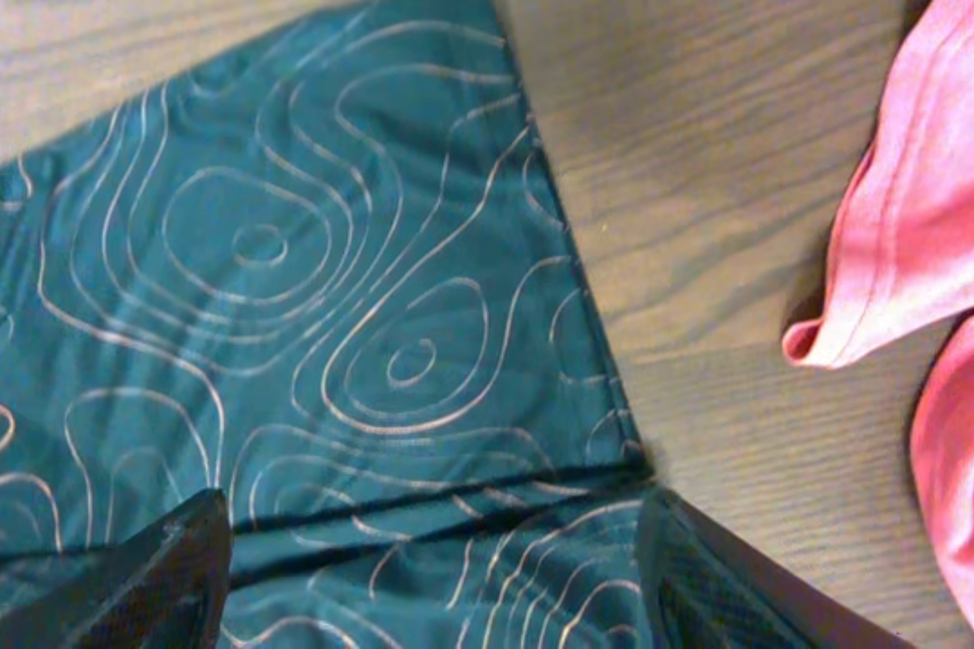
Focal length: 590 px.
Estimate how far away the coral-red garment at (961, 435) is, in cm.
21.6
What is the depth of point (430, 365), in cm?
26.8
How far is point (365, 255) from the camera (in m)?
0.274
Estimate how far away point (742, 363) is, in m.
0.244
